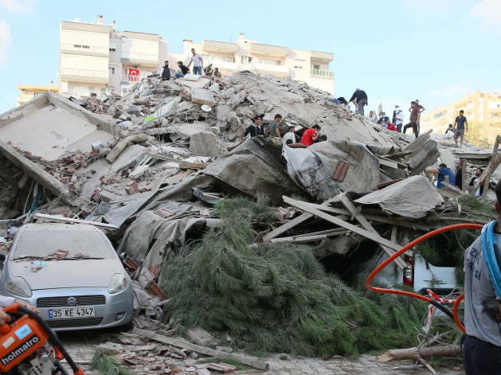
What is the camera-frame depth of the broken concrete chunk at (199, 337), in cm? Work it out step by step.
Edge pixels: (186, 331), (215, 344)
True size across the line of sight ≈ 40.0 cm
Apparent size = √((215 - 186)² + (344 - 331)²) = 32 px
Focal length ≈ 510 px
Distance from the camera = focal length × true size / apparent size = 510 × 40.0 / 32 = 637.5 cm
